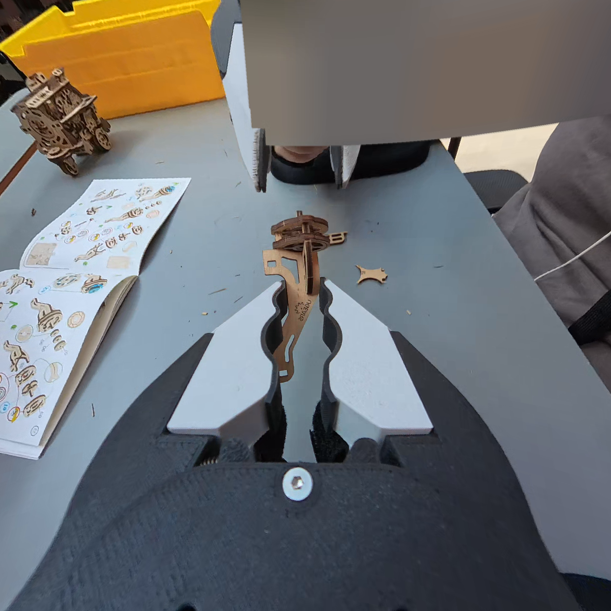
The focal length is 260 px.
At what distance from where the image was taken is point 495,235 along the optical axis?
0.226 m

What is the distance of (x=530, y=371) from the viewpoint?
168mm

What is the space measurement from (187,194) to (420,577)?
0.355 metres

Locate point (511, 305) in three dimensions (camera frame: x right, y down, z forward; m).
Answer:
(0.155, 0.000, 0.192)

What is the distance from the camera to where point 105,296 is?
0.218 meters

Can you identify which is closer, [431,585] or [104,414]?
[431,585]

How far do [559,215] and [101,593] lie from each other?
12.60 inches

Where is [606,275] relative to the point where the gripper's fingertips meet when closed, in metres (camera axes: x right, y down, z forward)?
(0.215, -0.007, 0.030)

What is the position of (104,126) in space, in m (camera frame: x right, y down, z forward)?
(-0.289, -0.257, 0.368)

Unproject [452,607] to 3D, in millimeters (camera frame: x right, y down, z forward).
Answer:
(21, 44, 37)

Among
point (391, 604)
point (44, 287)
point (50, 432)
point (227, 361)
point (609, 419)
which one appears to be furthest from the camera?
point (44, 287)

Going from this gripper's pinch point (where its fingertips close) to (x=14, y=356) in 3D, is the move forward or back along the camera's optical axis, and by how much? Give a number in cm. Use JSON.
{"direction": "forward", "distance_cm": 5.1}

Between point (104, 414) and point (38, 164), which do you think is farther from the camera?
point (38, 164)

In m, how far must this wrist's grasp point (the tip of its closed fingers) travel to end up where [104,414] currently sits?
0.175

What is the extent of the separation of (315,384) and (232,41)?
0.209 meters

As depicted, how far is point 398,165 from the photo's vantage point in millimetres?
276

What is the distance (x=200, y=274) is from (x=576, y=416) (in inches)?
11.45

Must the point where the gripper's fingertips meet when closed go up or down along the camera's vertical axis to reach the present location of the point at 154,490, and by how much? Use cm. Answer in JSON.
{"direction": "down", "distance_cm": 5.0}

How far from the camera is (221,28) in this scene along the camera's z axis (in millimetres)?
145

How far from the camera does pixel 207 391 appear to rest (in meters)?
0.073

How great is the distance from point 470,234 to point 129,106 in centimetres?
54.5

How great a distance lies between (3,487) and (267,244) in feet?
0.836

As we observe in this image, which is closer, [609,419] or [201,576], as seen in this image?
[201,576]

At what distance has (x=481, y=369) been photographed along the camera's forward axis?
172 mm

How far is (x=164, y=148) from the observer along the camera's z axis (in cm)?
36.5

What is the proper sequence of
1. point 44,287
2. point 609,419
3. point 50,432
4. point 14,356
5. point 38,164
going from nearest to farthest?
point 609,419
point 50,432
point 14,356
point 44,287
point 38,164

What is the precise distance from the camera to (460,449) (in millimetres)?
59
